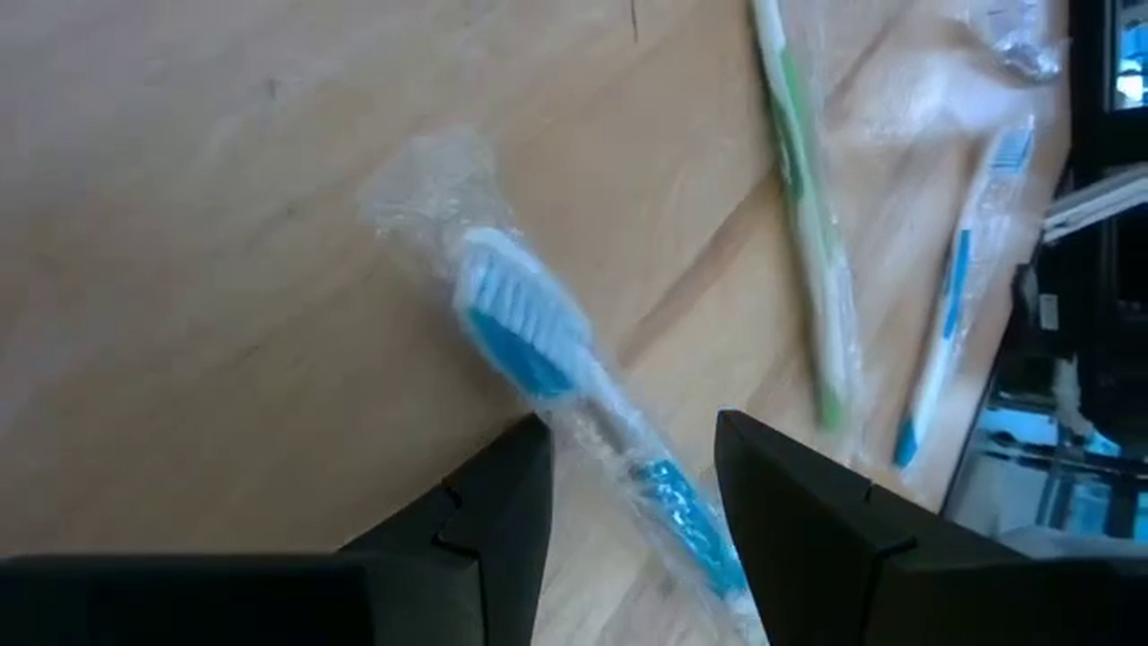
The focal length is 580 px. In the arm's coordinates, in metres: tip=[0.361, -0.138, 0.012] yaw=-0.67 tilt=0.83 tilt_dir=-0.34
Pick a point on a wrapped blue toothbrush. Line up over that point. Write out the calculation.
Wrapped blue toothbrush: at (574, 388)
Going straight down, the gripper lands at: (607, 423)
Error right in the image ≈ -0.009 m
Error up in the image ≈ 0.008 m
Image right, in the arm's axes = (cos(yaw), sin(yaw)) = (cos(-0.67), sin(-0.67)) = (0.784, -0.621)
Image up, in the arm's axes = (-sin(yaw), cos(yaw)) = (0.621, 0.784)
Move = error right × image right + error up × image up = -0.009 × (0.784, -0.621) + 0.008 × (0.621, 0.784) = (-0.002, 0.012) m
New position = tip + move = (0.361, -0.138) + (-0.002, 0.012) = (0.359, -0.126) m
Distance to move = √((-0.002)² + 0.012²) = 0.012 m
Lined up before the move (within 0.02 m)? 0.012 < 0.02, so yes
